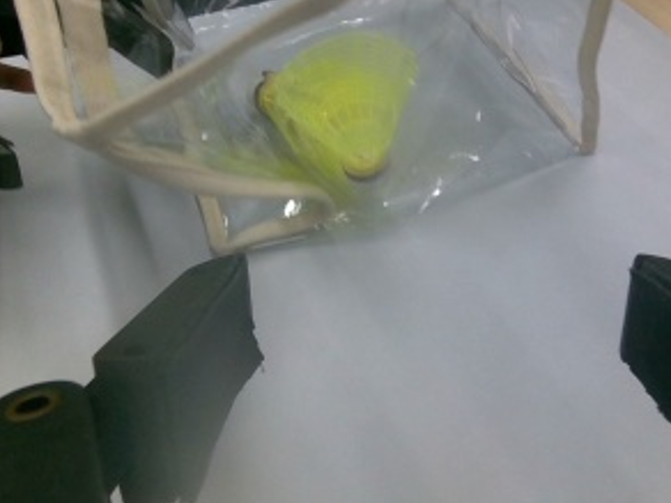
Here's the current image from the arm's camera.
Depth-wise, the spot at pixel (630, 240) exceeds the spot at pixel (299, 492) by 5.2 cm.
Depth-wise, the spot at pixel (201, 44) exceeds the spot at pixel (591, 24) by 19.5 cm.
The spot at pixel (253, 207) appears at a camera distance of 30.2 cm.
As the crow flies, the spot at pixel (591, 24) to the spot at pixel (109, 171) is 29.8 cm.
